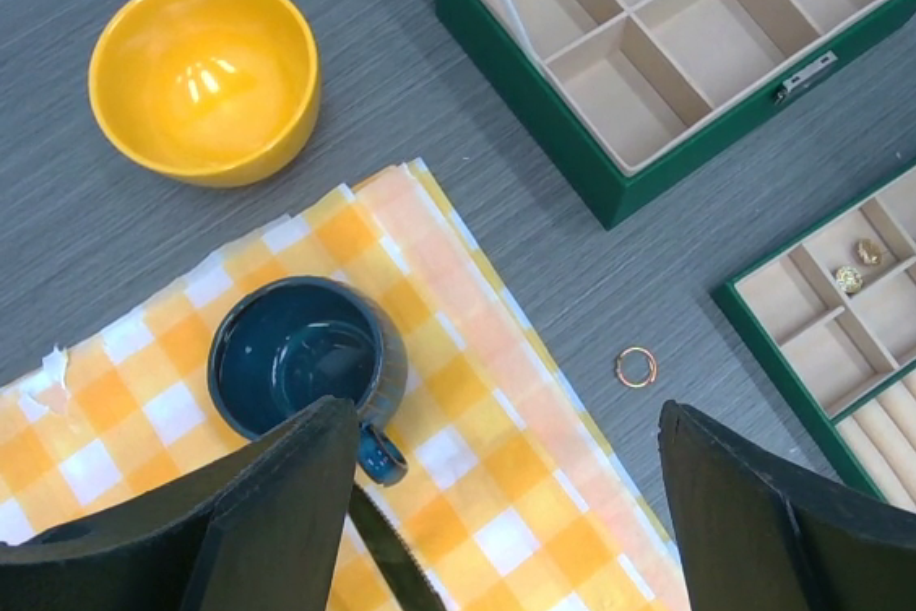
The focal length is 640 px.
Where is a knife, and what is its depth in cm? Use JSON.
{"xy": [424, 608], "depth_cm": 31.1}
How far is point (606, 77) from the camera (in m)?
0.371
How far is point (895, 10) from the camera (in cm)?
33.9
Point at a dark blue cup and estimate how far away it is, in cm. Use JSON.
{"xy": [304, 340], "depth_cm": 33.4}
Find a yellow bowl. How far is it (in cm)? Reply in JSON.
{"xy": [203, 65], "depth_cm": 34.6}
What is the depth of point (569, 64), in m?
0.354
